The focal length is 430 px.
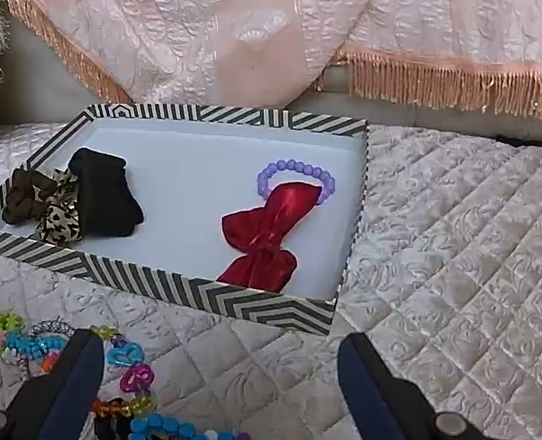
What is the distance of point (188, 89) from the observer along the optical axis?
0.459 meters

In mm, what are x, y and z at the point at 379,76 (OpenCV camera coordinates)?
(118, -151, 421)

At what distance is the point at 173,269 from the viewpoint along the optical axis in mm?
313

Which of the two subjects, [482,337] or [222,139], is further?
[222,139]

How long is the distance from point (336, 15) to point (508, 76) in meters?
0.191

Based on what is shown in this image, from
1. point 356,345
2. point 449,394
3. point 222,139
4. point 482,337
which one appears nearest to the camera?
point 356,345

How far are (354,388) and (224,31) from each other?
417 mm

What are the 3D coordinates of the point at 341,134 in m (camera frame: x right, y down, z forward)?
(0.072, -0.085, 0.414)

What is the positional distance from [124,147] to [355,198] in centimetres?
26.2

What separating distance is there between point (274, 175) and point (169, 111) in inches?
5.95

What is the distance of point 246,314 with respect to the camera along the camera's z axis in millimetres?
271

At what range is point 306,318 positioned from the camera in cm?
25.5

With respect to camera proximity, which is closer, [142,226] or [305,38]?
[142,226]

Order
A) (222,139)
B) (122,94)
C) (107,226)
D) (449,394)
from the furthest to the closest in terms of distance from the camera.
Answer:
(122,94), (222,139), (107,226), (449,394)

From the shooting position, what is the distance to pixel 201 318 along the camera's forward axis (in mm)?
281

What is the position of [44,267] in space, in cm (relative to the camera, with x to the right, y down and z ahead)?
(-18.8, 3.9, 31.5)

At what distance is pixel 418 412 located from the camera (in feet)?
0.265

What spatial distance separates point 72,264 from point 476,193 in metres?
0.356

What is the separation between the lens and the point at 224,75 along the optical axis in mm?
443

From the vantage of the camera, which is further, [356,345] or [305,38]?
[305,38]

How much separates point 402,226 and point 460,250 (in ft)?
0.176

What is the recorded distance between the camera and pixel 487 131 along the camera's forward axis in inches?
17.96

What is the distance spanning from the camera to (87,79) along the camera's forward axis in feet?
1.704
